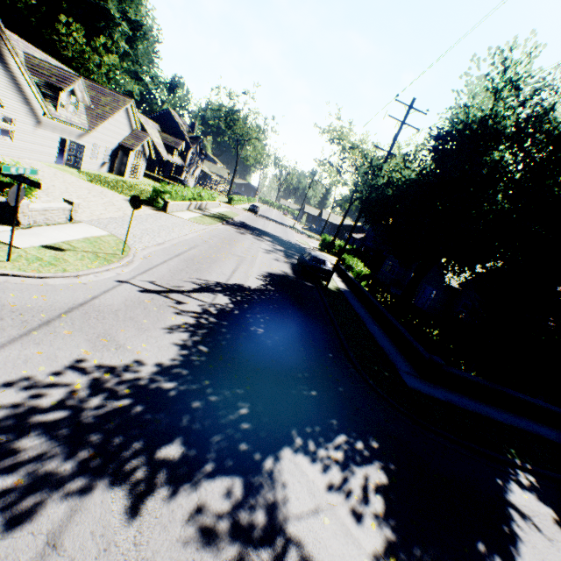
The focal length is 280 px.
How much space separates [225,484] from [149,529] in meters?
1.15

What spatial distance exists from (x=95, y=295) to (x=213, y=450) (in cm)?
540

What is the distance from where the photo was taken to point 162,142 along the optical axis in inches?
1729

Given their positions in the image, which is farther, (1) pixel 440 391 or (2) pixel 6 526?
(1) pixel 440 391

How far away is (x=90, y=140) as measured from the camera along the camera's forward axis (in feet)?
84.1

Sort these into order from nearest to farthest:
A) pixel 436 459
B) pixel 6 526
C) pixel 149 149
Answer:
pixel 6 526
pixel 436 459
pixel 149 149

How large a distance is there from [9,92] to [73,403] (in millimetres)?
23102

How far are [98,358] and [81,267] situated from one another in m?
4.29

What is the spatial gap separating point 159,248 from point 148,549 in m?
11.9

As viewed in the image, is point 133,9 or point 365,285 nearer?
point 365,285

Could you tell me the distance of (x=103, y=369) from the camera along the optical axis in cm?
539

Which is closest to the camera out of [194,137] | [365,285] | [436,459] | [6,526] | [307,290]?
[6,526]

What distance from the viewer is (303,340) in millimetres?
10172

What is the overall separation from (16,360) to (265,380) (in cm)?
484

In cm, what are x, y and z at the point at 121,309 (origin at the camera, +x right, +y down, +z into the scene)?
(-423, 78, 745)

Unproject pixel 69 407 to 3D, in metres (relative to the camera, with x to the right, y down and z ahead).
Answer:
(-3.33, 2.00, 4.43)

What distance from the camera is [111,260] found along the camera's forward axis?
984cm

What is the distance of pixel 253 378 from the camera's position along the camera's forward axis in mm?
6945

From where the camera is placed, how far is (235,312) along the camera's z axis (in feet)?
33.1

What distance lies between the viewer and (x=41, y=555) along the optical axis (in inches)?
113

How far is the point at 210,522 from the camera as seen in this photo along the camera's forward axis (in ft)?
12.2

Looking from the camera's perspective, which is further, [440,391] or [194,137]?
[194,137]

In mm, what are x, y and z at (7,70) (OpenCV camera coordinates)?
(-16396, -12606, 16844)
